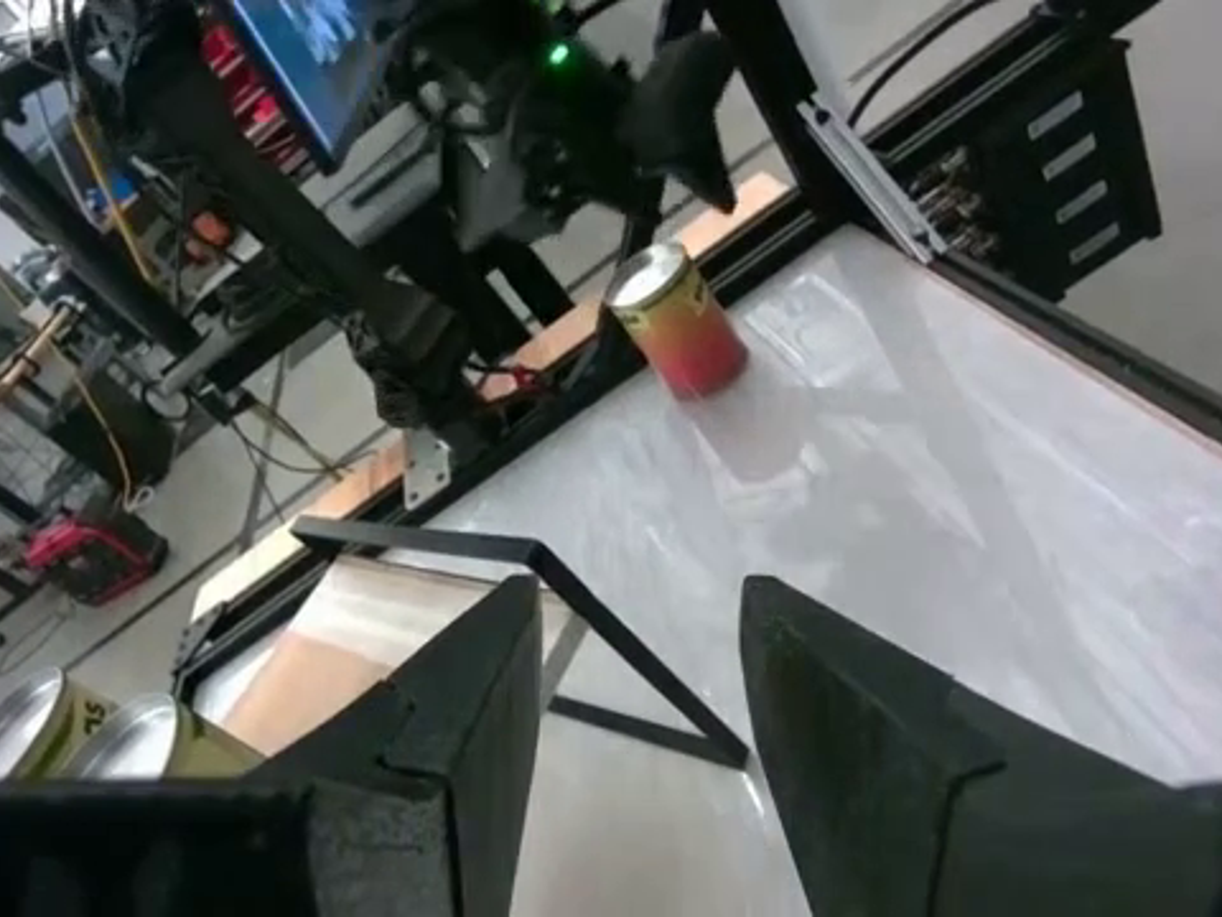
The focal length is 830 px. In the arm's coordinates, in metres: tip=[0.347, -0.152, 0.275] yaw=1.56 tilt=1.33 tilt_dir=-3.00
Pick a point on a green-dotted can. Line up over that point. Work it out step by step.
Green-dotted can: at (156, 739)
Where the gripper would land: below the picture
Offset right in the picture ≈ -0.178 m
Offset up in the picture ≈ 0.067 m
Picture right, in the arm's axes = (cos(yaw), sin(yaw)) = (cos(1.56), sin(1.56)) = (0.011, 1.000)
Picture up, in the arm's axes = (-sin(yaw), cos(yaw)) = (-1.000, 0.011)
Move = offset right × picture right + offset up × picture up = -0.178 × (0.011, 1.000) + 0.067 × (-1.000, 0.011) = (-0.069, -0.177) m
New position = tip + move = (0.347, -0.152) + (-0.069, -0.177) = (0.278, -0.329) m
Length of the move = √((-0.069)² + (-0.177)²) = 0.190 m
Already lined up (within 0.02 m)? 0.190 ≥ 0.02, so no
